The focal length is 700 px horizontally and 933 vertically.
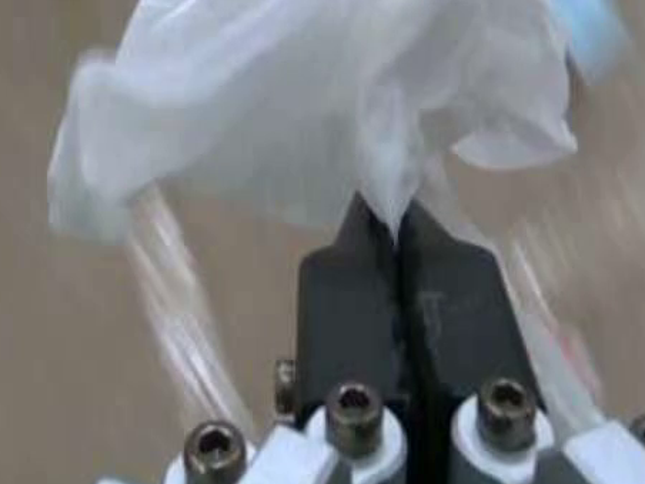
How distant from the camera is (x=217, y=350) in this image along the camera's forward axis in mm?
539

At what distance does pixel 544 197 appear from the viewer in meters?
0.593

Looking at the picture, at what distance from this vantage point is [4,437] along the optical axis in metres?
0.567

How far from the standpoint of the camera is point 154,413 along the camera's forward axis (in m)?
0.534

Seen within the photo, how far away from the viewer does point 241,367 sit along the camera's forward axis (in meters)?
0.537

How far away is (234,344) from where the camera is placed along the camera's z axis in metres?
0.540
